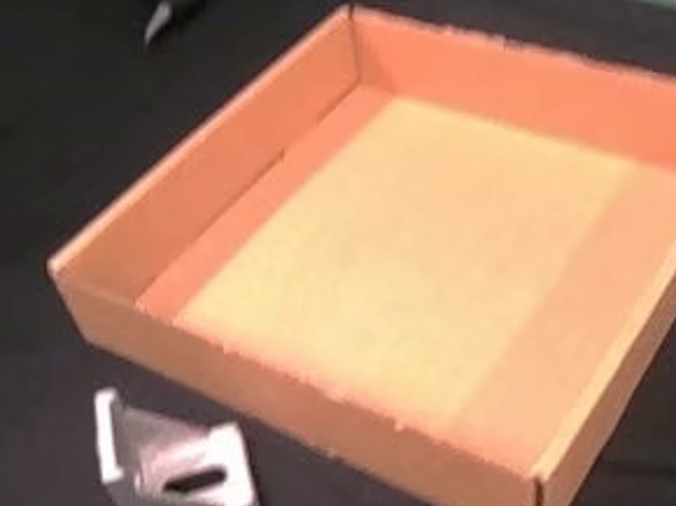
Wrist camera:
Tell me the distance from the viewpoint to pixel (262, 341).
350 millimetres
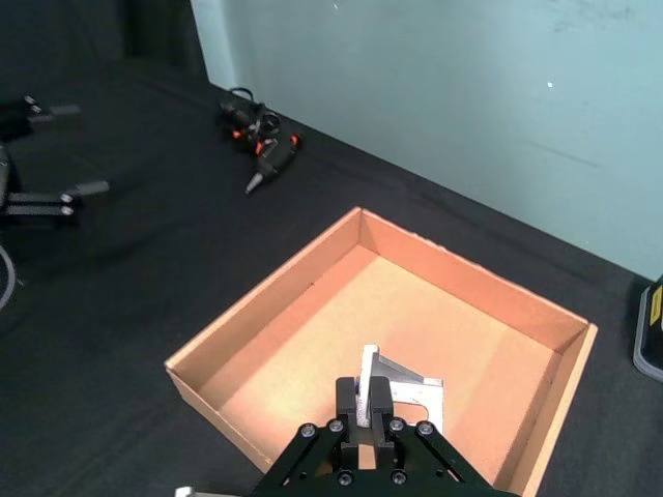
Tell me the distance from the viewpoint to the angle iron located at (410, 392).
157 millimetres
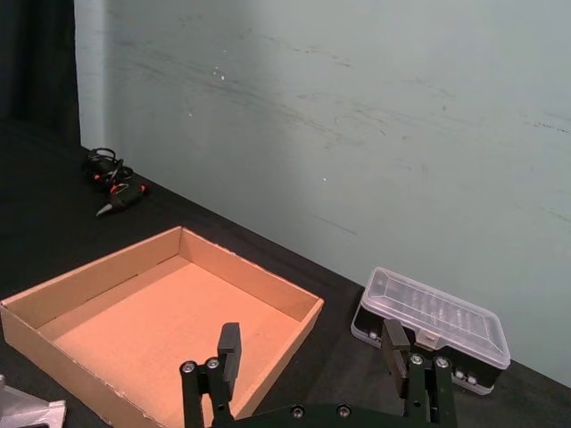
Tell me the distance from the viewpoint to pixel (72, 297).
321 millimetres
